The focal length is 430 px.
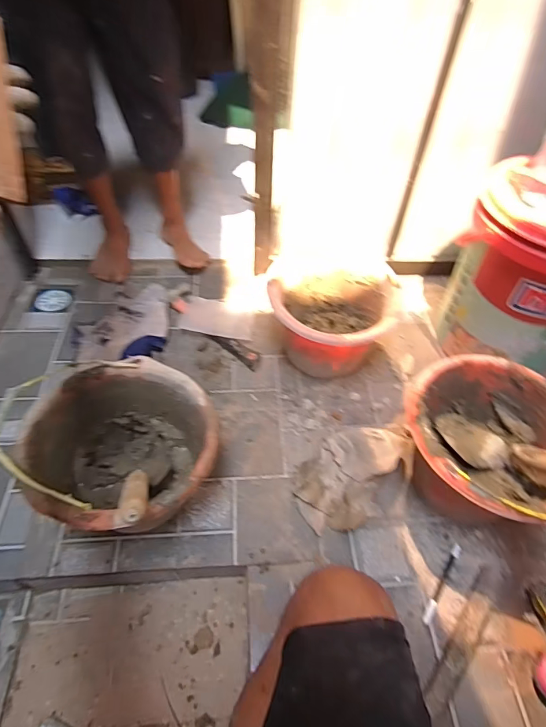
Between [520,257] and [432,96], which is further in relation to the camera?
[432,96]

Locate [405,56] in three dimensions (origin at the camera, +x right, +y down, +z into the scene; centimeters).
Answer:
(25.9, -59.9, 83.5)

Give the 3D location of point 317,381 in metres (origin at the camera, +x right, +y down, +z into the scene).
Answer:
(0.101, 0.040, 0.974)

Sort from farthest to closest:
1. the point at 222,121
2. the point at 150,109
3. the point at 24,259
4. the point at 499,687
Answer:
the point at 222,121
the point at 24,259
the point at 150,109
the point at 499,687

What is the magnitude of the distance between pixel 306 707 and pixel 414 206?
1008 mm

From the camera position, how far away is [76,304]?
1104 mm

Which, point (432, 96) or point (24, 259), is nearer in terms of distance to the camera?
point (432, 96)

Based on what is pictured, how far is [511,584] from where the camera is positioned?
28.37 inches

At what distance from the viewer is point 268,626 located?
66.8cm

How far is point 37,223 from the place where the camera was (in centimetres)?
126.3

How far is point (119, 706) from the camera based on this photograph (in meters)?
0.672

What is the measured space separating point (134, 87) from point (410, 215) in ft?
2.337

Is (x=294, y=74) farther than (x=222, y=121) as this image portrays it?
No

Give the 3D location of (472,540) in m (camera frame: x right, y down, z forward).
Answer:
(0.359, 0.317, 0.769)

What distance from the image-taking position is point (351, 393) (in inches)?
37.24

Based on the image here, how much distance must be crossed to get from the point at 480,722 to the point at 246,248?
113.7 cm

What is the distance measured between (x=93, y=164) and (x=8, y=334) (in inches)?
18.38

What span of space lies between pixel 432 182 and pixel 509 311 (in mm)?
360

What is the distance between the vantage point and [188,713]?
0.666 m

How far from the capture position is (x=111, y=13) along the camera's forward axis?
0.855 meters

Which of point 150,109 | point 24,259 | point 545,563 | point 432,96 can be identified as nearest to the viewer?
point 545,563

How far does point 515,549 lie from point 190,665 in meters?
0.588

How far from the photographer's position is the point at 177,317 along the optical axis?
105.6 centimetres
